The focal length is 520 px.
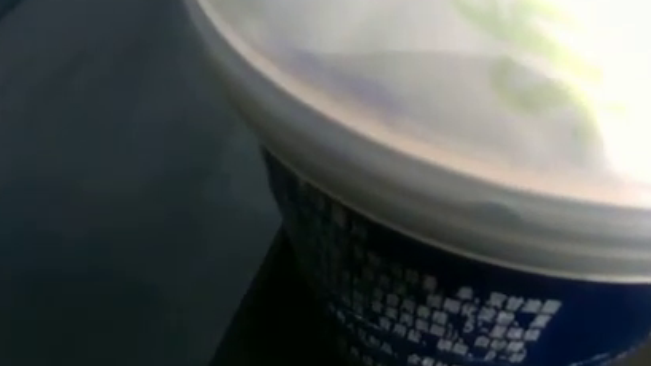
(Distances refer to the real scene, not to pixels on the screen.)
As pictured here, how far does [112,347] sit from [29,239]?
6.6 cm

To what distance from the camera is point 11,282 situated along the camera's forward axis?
239mm

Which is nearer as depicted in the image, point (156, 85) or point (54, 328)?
point (54, 328)

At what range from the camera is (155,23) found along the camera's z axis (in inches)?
13.22

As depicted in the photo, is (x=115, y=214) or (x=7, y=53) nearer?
(x=115, y=214)

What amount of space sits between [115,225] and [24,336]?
5.7 centimetres

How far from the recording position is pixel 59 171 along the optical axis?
27.1 cm

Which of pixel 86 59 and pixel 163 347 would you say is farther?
pixel 86 59

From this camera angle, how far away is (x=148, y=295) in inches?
9.32

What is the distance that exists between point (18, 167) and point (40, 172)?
11 mm

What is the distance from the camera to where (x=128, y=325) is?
0.229 meters

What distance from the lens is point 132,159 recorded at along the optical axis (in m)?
0.276

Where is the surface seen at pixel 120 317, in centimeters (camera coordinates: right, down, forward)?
(-8.4, 5.7, 23.1)

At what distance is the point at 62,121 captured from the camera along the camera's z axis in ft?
0.949

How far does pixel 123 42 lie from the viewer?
32.6 cm

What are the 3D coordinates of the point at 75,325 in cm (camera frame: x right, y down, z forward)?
(-10.1, 5.9, 22.9)

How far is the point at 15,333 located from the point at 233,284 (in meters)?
0.086

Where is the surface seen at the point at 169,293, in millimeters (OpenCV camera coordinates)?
(-66, 48, 237)

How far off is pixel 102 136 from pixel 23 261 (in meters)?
0.072

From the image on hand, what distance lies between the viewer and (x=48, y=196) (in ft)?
0.862

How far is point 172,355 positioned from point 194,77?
0.157 m
